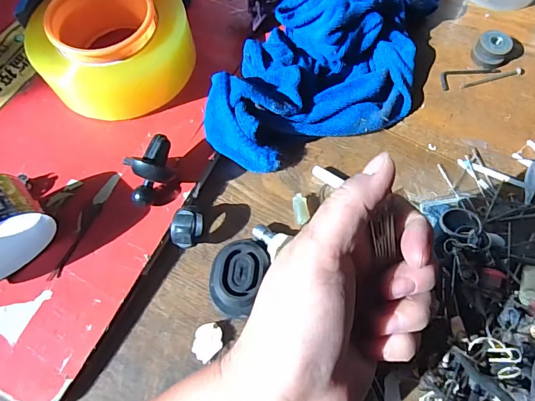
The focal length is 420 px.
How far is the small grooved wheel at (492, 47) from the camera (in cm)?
39.1
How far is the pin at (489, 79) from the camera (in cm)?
38.4
